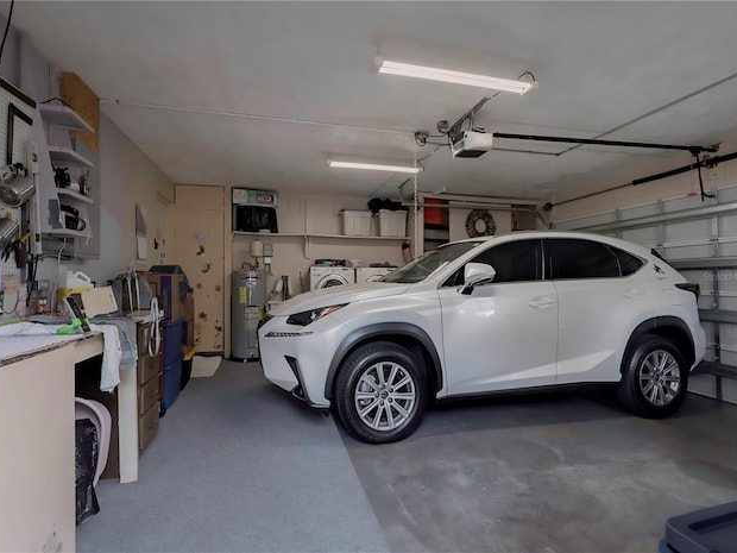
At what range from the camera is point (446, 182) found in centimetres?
582

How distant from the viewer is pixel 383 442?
8.77ft

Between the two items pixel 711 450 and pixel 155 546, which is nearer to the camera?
pixel 155 546

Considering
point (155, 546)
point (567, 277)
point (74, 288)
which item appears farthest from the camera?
point (567, 277)

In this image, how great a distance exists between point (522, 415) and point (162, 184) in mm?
5283

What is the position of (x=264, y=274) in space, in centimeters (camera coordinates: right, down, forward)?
(-168, -4, 591)

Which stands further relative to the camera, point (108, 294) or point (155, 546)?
point (108, 294)

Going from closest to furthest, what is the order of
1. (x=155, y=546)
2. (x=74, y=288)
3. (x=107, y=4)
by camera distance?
(x=155, y=546), (x=107, y=4), (x=74, y=288)

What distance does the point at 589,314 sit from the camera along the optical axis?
9.99 feet

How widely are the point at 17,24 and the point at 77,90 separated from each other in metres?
0.56

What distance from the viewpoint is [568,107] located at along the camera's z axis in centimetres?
327

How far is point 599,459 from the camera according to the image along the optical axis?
2470 mm

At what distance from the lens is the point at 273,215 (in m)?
6.21

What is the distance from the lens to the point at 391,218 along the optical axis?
6.60m

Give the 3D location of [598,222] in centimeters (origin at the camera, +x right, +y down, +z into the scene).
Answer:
(338, -79, 541)

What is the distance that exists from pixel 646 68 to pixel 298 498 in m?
3.67

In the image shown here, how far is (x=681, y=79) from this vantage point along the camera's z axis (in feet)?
9.19

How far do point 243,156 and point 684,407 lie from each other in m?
5.51

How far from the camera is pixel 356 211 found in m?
6.44

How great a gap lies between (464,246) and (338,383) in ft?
5.35

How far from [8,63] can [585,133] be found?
4742mm

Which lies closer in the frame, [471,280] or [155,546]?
[155,546]

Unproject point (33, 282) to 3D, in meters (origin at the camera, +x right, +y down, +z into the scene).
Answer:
(-2.05, 0.04, 2.25)
